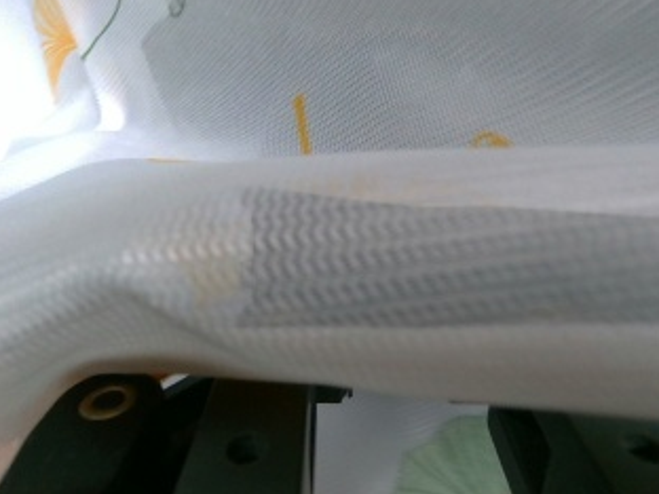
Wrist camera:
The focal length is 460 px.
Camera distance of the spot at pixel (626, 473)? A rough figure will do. 5 centimetres
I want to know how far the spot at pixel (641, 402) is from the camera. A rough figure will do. 6 centimetres
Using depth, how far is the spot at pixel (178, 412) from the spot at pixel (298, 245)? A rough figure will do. 3 centimetres
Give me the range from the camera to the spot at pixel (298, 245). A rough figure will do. 6 centimetres
